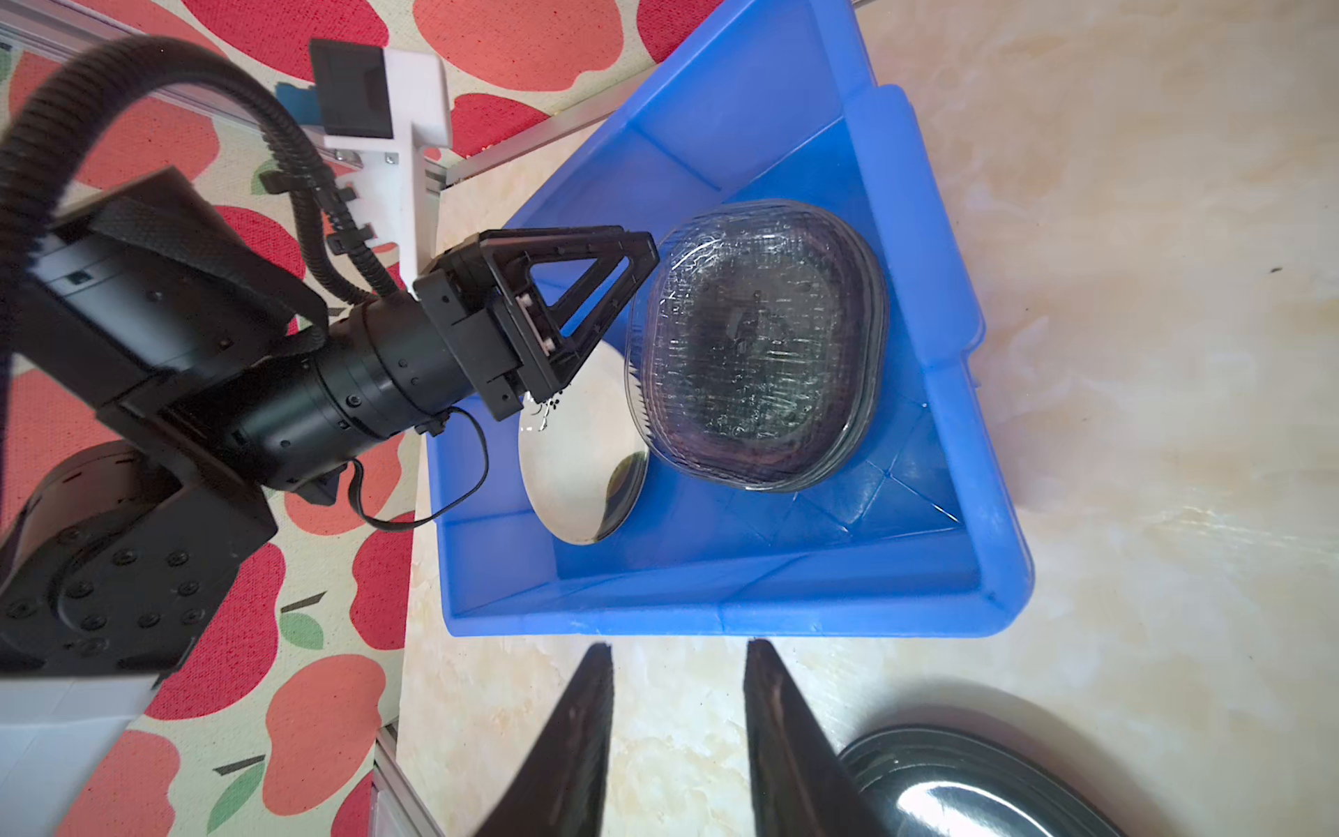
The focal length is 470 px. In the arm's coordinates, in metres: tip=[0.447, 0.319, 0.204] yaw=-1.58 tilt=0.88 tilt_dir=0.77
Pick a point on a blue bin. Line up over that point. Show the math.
Blue bin: at (676, 164)
Going straight down, the gripper lands at: (906, 543)
Gap right in the image ≈ -0.097 m
Gap up in the image ≈ 0.196 m
Image right, in the arm's axes = (cos(yaw), sin(yaw)) = (cos(-1.58), sin(-1.58)) = (-0.009, -1.000)
Image up, in the arm's axes = (-sin(yaw), cos(yaw)) = (1.000, -0.009)
Move = gap right · image right + gap up · image up = -0.097 · (-0.009, -1.000) + 0.196 · (1.000, -0.009) = (0.197, 0.095) m
New position = tip + move = (0.447, 0.319) + (0.197, 0.095) = (0.644, 0.414) m
Length of the move = √(0.197² + 0.095²) = 0.219 m
Lined up already (within 0.02 m)? 0.219 ≥ 0.02, so no
